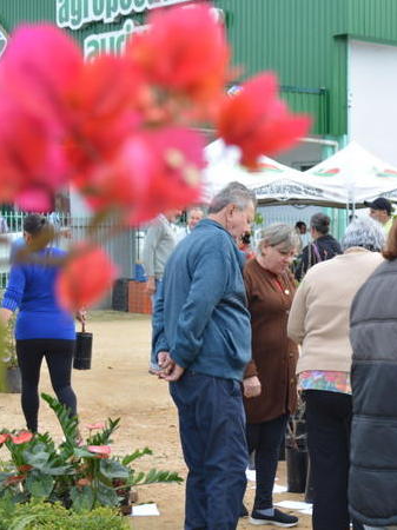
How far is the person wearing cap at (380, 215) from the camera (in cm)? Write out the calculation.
Edge pixels: (386, 198), (386, 234)
Real size: about 33.1 cm
Size in pixels = 234 - 198 = 36 px
Focal length: about 1110 px
Depth = focal length * real size / size in pixels = 1110 * 33.1 / 36 = 1020.6 cm
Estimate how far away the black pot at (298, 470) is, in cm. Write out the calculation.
Edge pixels: (296, 446), (296, 493)
Real size: about 30.4 cm
Size in pixels = 493 - 446 = 47 px
Depth = focal length * real size / size in pixels = 1110 * 30.4 / 47 = 718.0 cm
